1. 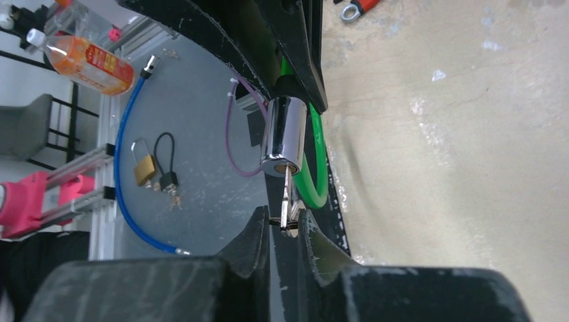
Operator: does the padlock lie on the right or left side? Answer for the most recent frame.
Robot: left
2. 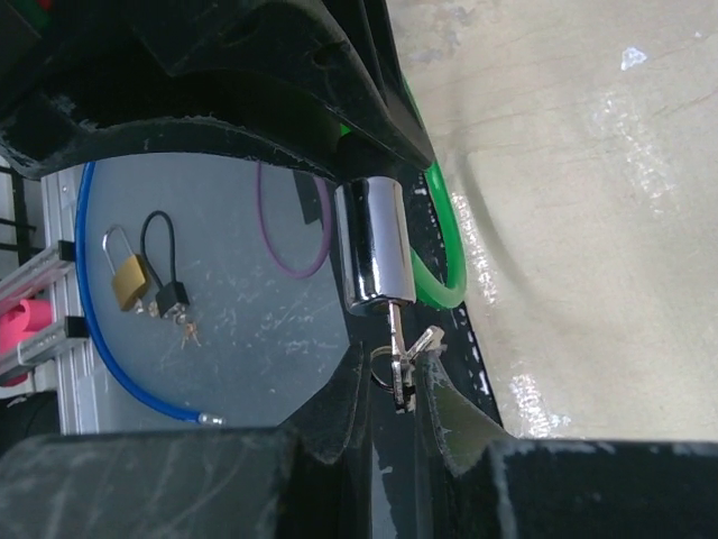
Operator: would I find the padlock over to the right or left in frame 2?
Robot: left
